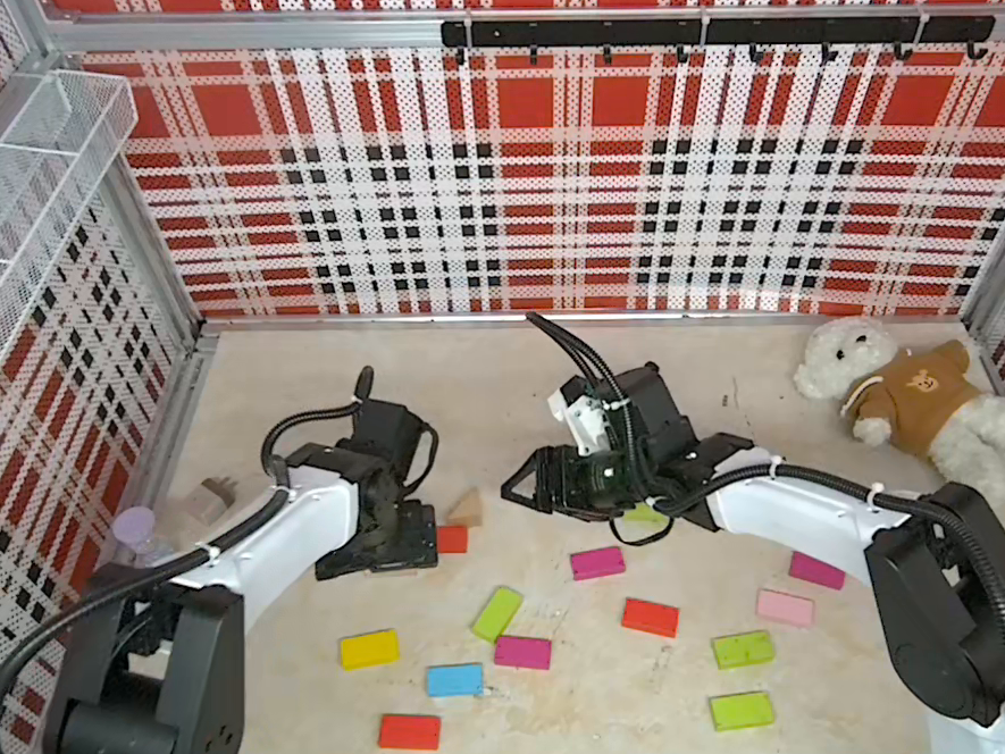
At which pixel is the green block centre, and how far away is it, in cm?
(501, 608), 94.1 cm
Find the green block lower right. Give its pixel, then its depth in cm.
(746, 648), 90.3 cm
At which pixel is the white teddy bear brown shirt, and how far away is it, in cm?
(924, 404), 103.0 cm
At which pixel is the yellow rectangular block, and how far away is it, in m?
(373, 648), 0.911 m
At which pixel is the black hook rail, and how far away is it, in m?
(605, 40), 0.901 m
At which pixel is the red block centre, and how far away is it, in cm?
(636, 614), 93.9 cm
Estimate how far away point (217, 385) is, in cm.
117.8
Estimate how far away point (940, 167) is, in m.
1.089
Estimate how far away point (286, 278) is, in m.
1.241
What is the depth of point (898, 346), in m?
1.081
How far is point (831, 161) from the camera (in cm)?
109.0
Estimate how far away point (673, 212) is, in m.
1.158
